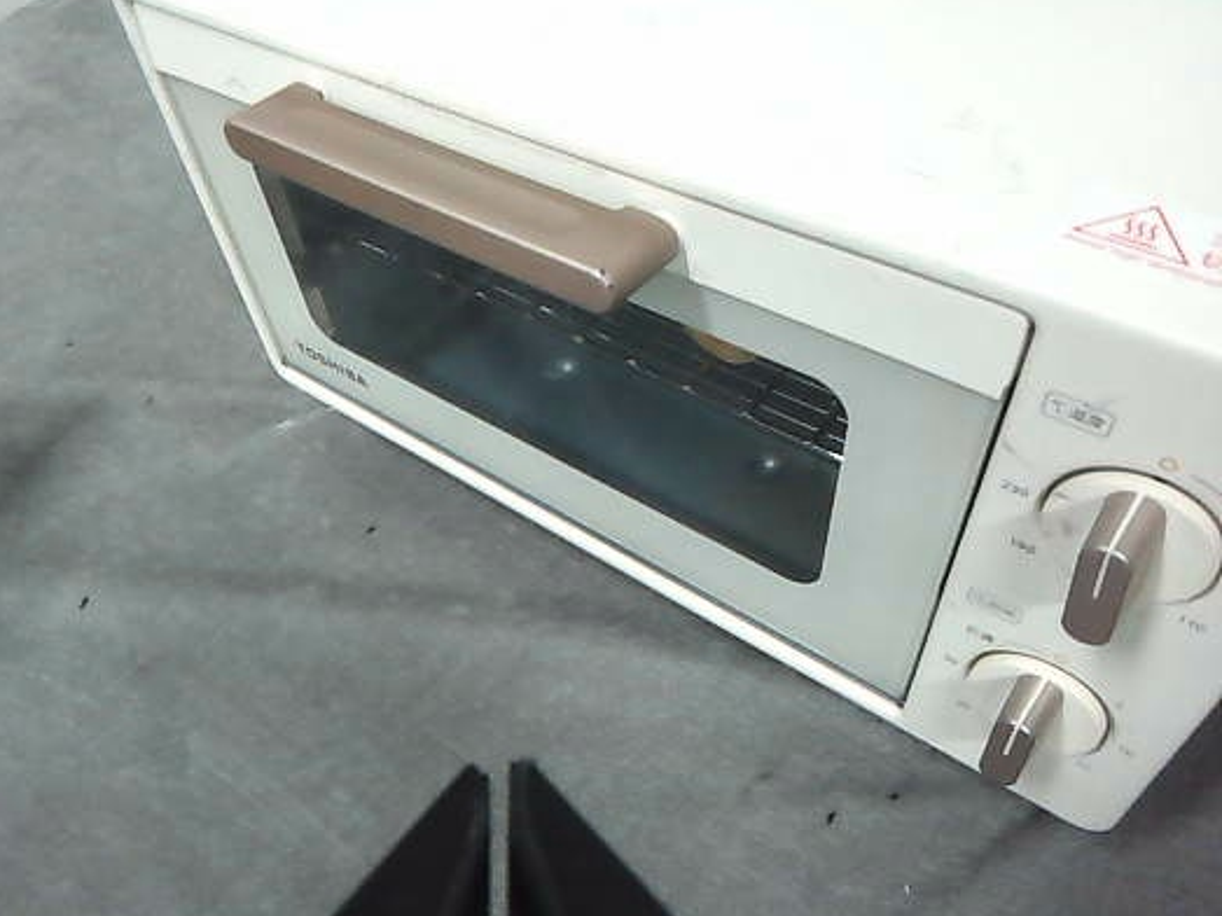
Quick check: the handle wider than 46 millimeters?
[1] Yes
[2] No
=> 2
